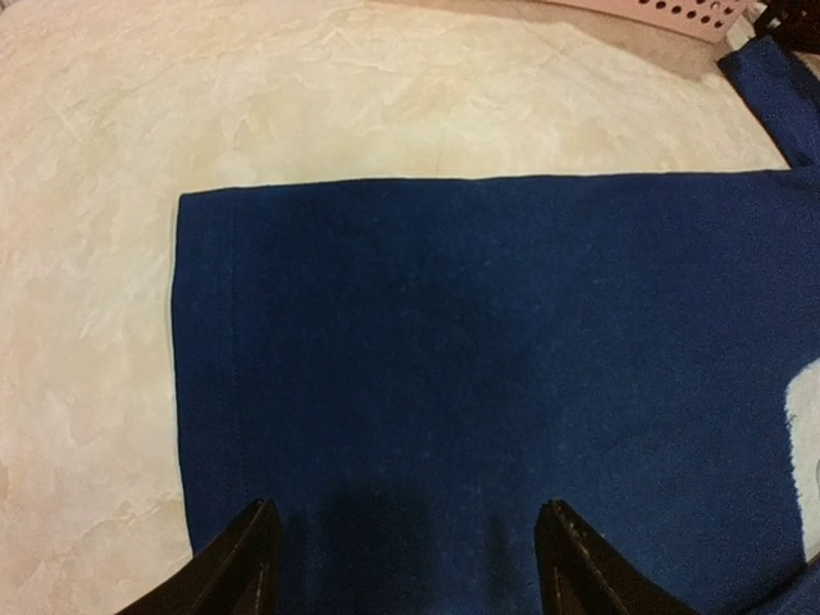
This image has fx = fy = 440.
Tell me the sideways offset of the navy garment @ x=417, y=359 relative to the end effector.
Right 0.003 meters
Quick check: fingertips to the navy garment @ x=417, y=359, along the approach axis, how far?
0.070 meters
